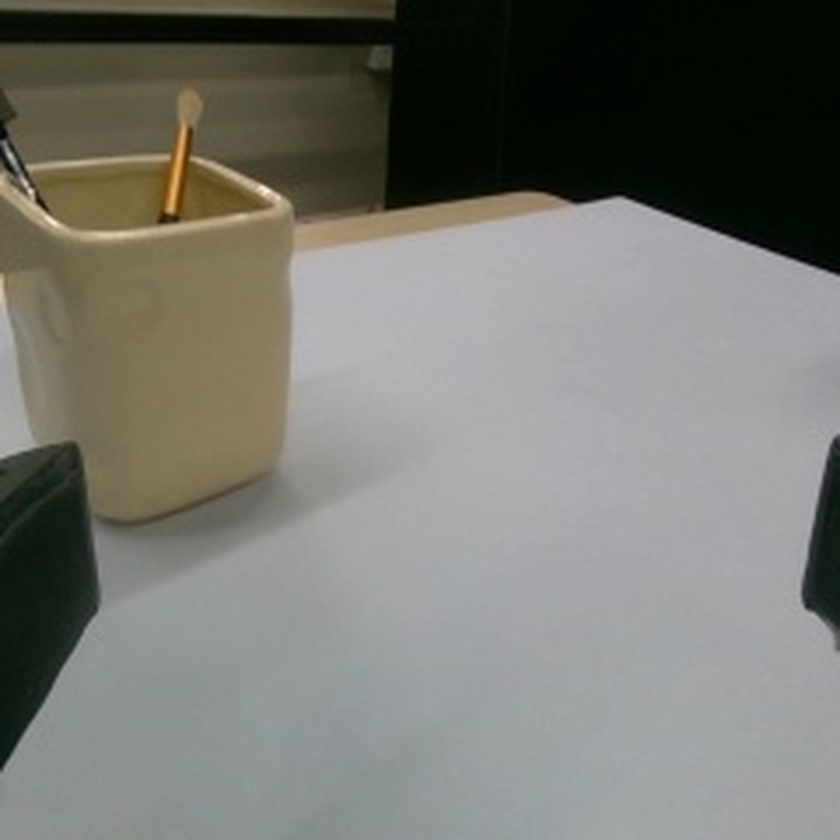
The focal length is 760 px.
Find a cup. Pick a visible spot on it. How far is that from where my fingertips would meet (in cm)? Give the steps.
Where the fingertips would meet: pixel (445, 464), depth ≈ 11.2 cm
Cup: pixel (145, 334), depth ≈ 23.1 cm
Forward = object depth − fingertip depth = 23.1 − 11.2 = 11.9 cm
Right of the fingertips ≈ -8.0 cm
Down from the fingertips ≈ -3.2 cm
Straight-line distance = √(forward² + right² + down²) = √(11.9² + (-8.0)² + (-3.2)²) = 14.7 cm
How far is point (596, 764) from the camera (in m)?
0.209
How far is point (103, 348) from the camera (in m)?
0.229
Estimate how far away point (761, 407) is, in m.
0.396
